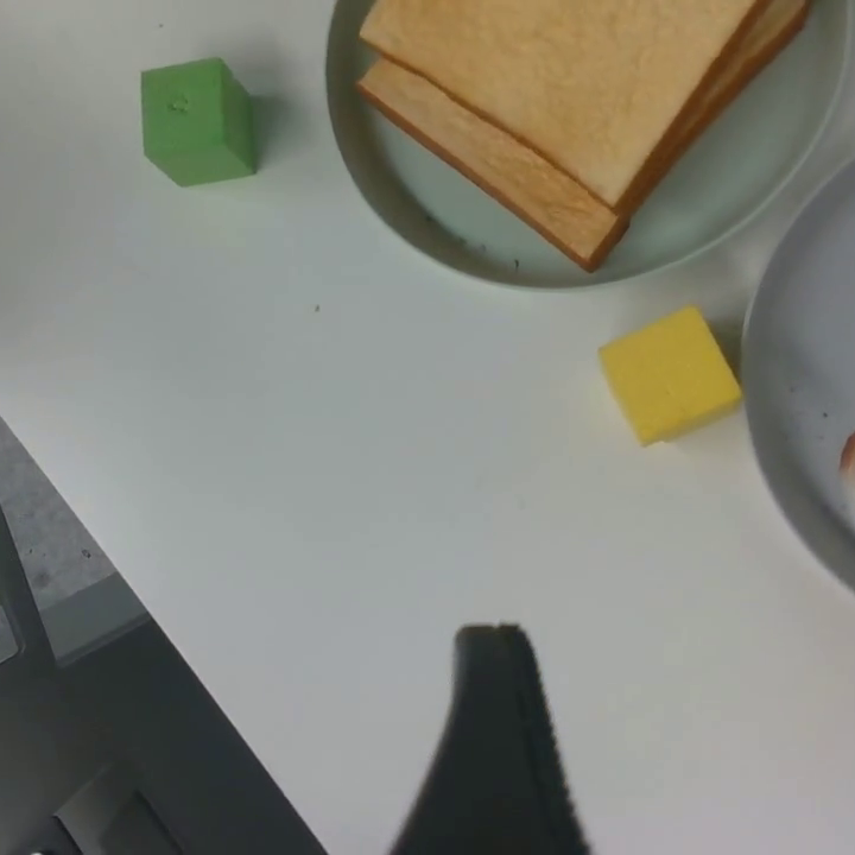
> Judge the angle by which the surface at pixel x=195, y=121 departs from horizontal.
About 1°
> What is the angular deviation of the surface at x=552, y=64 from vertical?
About 88°
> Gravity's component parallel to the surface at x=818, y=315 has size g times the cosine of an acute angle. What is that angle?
About 82°
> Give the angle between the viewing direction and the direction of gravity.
About 14°
